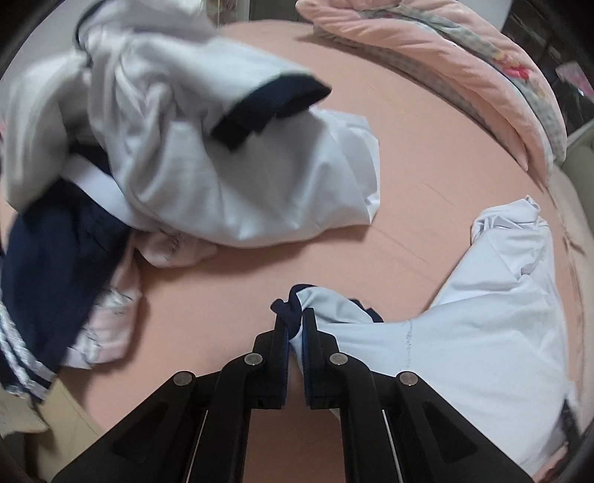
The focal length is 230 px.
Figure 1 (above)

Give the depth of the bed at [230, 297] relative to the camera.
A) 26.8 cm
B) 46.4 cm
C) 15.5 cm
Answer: C
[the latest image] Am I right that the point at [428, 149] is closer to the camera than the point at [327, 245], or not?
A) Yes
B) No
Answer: B
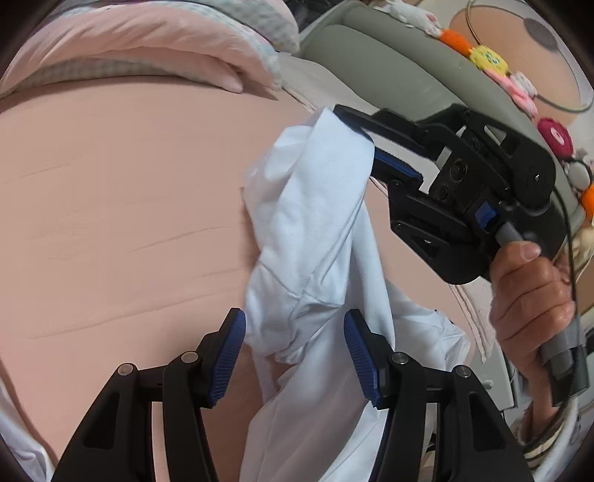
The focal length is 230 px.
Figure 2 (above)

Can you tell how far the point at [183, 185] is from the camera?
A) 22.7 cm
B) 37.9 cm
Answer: A
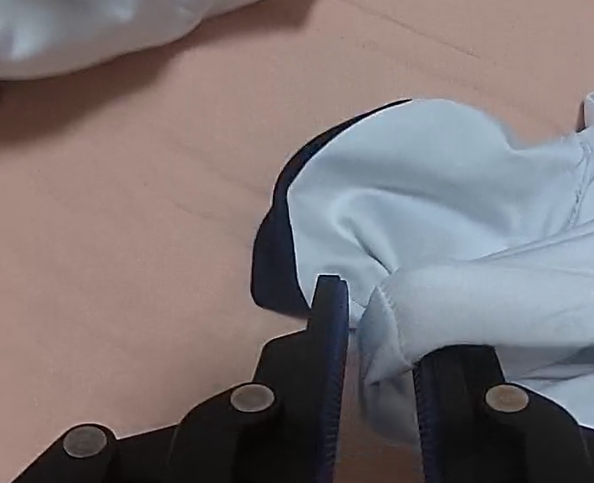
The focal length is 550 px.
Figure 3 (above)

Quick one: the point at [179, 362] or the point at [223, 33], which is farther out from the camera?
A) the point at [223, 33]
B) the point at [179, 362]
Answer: A
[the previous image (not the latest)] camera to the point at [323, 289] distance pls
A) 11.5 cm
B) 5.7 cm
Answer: A
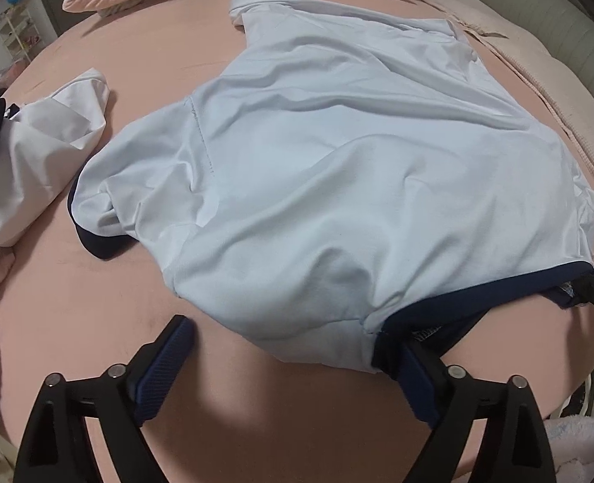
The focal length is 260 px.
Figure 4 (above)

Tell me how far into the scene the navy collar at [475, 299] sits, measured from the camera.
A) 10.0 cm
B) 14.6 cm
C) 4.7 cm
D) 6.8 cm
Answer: A
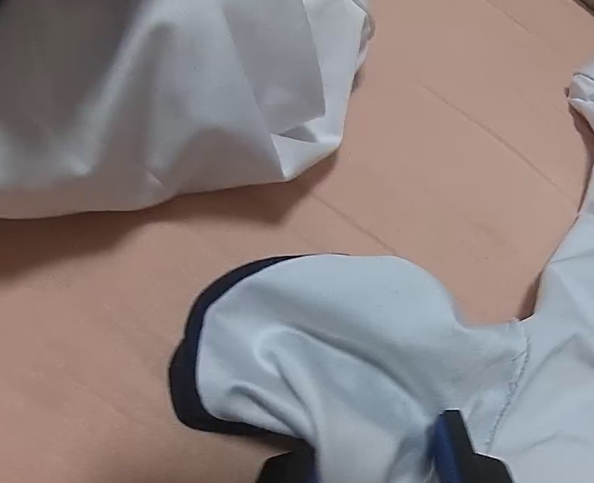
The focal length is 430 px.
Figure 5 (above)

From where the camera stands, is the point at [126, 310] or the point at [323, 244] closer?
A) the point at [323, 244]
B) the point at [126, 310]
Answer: B
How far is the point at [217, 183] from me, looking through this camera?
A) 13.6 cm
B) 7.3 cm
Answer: A
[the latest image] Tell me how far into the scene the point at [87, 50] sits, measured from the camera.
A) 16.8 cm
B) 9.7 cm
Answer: B
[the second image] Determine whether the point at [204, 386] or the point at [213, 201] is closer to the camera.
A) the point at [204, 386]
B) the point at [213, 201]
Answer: A
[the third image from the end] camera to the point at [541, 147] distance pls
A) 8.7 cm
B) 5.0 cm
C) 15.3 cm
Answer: C
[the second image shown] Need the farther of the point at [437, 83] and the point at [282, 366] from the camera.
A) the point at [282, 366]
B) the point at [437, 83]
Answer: B
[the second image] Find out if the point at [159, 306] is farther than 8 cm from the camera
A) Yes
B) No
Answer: A
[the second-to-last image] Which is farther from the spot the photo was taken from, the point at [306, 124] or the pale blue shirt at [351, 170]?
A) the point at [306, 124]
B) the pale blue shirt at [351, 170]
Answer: A
